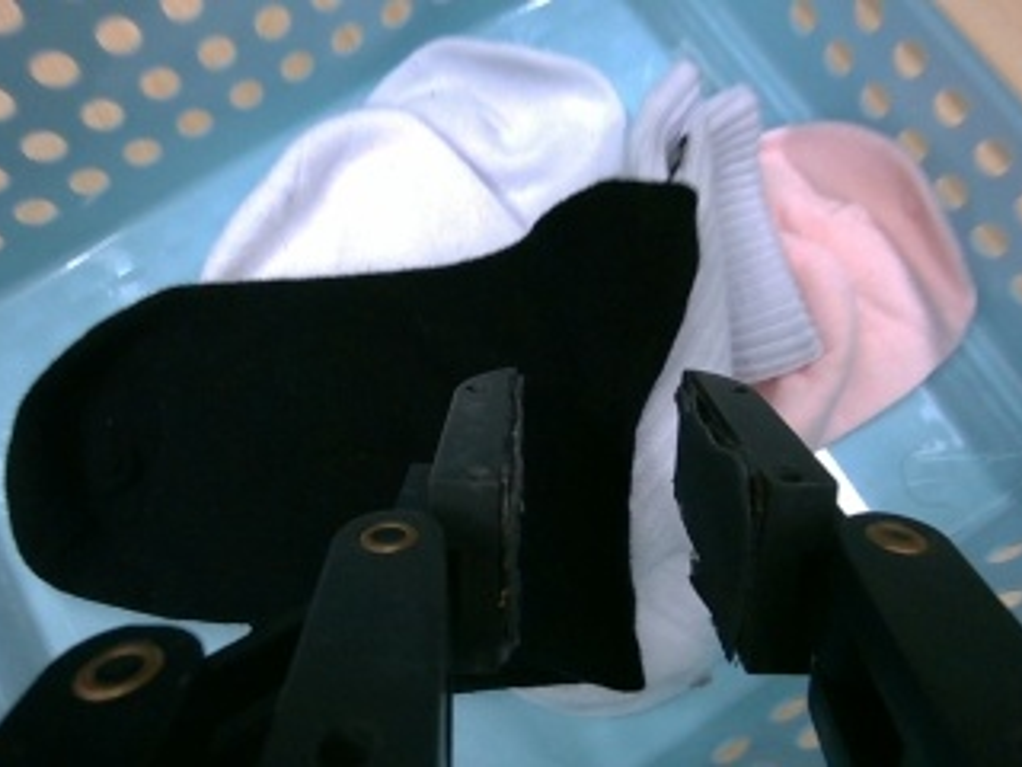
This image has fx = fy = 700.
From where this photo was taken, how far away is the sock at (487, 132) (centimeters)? around 18.3 centimeters
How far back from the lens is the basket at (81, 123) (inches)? around 6.2 inches
